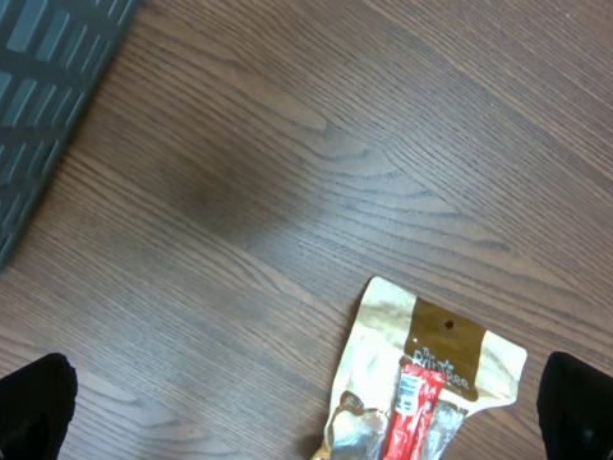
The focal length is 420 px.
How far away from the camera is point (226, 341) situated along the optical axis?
0.353 meters

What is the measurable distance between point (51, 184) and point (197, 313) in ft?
0.505

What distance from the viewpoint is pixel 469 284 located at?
0.359 meters

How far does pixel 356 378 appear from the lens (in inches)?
13.72

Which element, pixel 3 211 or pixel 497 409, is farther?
pixel 497 409

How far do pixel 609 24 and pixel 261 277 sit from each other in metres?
0.342

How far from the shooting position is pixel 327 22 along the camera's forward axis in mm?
314

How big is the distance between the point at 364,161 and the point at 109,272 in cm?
22.7

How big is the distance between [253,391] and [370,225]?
0.178 m

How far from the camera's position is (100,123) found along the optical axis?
0.314 m

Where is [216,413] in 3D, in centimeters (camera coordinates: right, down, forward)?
(-8.0, 16.3, 36.4)

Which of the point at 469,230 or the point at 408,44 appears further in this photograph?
the point at 469,230

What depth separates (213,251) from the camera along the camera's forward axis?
33.8cm

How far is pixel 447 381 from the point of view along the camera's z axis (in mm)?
331

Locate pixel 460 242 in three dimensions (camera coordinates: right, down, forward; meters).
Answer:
(0.129, 0.010, 0.351)

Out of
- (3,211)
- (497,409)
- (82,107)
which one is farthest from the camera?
(497,409)

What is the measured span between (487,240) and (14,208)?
1.180 ft

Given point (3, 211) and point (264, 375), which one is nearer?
point (3, 211)

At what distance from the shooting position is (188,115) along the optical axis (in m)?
0.318

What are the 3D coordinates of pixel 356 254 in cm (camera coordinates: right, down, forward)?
(4.2, 2.1, 34.7)

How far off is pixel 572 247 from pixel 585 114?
11.1cm

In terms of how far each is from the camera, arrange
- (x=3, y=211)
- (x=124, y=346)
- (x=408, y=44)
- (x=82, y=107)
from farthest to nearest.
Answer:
1. (x=124, y=346)
2. (x=408, y=44)
3. (x=82, y=107)
4. (x=3, y=211)

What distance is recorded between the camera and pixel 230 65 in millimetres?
314
